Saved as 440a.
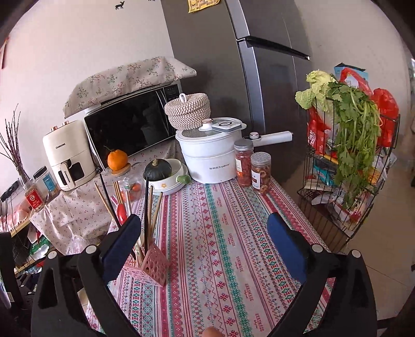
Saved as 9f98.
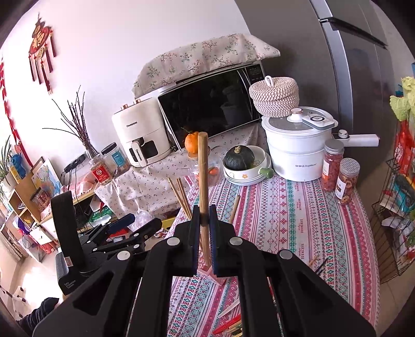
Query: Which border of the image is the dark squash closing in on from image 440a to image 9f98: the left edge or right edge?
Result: right edge
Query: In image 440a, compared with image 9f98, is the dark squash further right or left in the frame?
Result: left
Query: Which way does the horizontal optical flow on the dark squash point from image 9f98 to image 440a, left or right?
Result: left
